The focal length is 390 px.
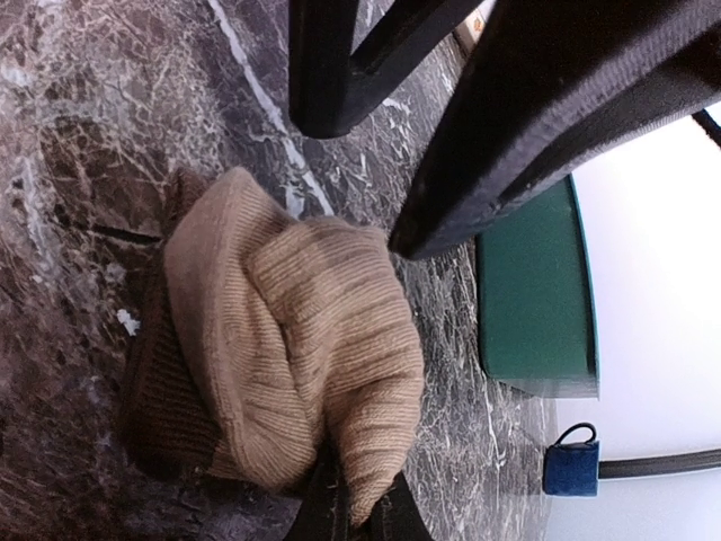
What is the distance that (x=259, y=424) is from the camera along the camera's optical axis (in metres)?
0.077

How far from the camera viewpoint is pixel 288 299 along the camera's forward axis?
0.082 meters

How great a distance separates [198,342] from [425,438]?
0.142 metres

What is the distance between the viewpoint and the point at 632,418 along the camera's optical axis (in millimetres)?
577

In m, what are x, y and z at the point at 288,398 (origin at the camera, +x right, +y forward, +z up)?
(-0.013, 0.079, -0.028)

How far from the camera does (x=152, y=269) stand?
83 mm

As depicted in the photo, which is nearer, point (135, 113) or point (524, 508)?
point (135, 113)

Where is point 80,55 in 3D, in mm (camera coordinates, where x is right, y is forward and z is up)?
(-65, 68, 52)

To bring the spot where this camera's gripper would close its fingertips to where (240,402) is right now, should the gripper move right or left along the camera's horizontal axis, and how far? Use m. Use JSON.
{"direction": "left", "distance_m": 0.023}

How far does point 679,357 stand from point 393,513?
725 millimetres

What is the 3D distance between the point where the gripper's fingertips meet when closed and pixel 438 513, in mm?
130

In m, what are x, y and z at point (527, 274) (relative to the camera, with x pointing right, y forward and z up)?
(0.124, 0.249, -0.003)

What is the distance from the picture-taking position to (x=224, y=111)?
10.6 cm

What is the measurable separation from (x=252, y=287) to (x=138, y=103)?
0.057 metres

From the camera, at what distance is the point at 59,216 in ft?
0.212

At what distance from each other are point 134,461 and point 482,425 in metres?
0.243

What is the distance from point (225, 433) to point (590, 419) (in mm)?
791

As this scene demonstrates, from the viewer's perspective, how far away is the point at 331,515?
0.067 m

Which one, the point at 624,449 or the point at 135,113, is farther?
the point at 624,449

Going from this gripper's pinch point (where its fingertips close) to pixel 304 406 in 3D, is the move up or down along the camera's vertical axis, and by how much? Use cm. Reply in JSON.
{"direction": "up", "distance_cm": 2.2}

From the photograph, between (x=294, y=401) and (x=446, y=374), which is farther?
(x=446, y=374)

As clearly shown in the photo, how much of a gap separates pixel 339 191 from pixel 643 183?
0.547m

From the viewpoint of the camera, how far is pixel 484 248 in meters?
0.277

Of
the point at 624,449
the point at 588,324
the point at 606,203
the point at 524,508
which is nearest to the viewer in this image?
the point at 588,324

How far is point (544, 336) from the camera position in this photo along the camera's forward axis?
22.7cm

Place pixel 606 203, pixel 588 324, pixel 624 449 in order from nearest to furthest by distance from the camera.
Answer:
pixel 588 324 < pixel 606 203 < pixel 624 449

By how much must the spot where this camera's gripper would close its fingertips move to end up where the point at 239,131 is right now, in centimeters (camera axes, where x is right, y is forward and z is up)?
(-3.4, 1.7, 9.5)
